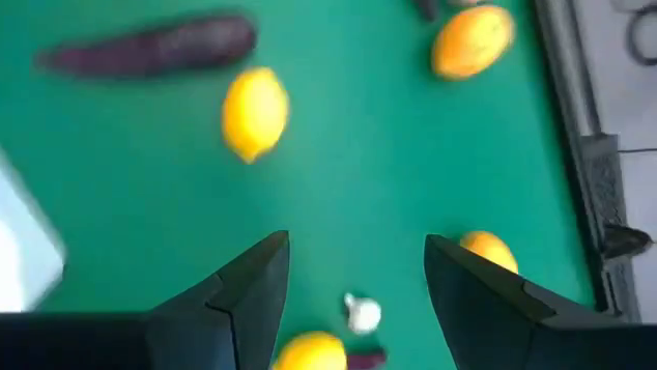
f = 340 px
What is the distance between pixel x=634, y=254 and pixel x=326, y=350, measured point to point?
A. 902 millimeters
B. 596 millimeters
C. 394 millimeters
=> C
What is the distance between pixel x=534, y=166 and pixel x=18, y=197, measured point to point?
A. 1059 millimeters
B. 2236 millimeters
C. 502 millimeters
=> C
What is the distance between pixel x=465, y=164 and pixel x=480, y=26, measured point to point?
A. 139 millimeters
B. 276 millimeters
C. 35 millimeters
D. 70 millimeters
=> A
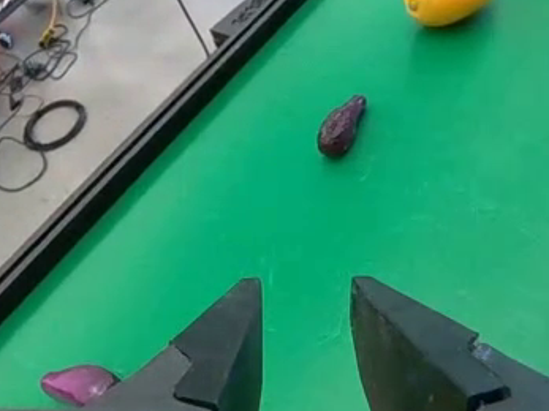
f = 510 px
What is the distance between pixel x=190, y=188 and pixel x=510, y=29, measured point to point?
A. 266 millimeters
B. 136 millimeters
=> A
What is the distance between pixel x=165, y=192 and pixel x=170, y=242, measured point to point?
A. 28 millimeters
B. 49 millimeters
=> B
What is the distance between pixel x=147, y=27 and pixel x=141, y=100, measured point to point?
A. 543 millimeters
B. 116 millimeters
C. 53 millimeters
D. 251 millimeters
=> A
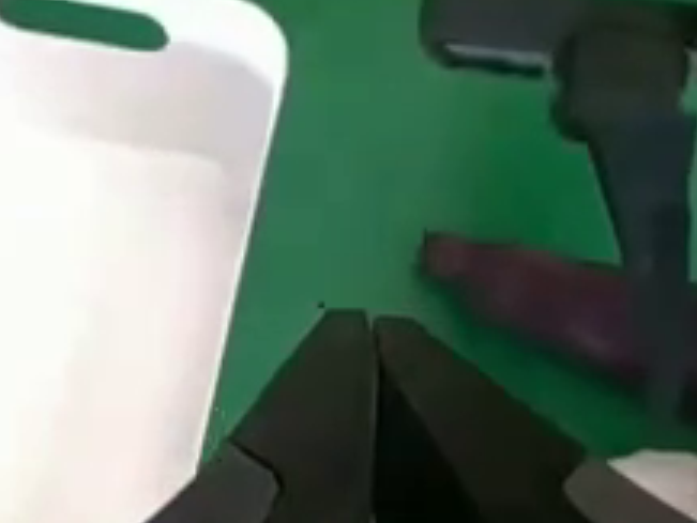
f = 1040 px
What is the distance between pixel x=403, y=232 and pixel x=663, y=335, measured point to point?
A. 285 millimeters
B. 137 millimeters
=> B
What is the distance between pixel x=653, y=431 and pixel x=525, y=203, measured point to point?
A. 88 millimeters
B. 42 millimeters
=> A
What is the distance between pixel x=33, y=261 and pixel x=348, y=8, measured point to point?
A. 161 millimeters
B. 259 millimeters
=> A
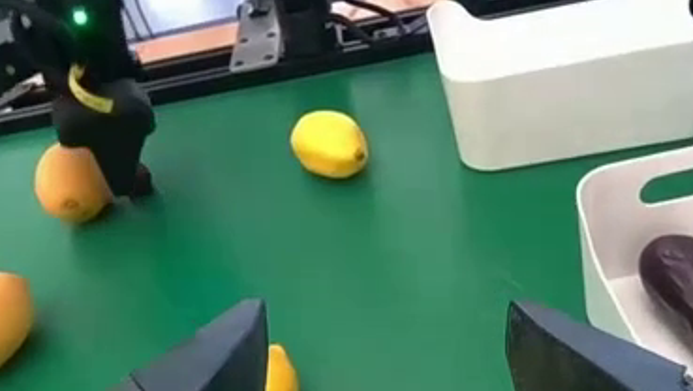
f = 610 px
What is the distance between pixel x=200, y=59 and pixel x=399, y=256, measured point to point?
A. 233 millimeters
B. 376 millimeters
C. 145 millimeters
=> B
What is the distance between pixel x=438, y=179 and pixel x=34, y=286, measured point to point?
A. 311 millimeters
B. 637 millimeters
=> A
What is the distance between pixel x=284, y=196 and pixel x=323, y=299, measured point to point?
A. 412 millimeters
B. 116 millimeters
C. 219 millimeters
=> B
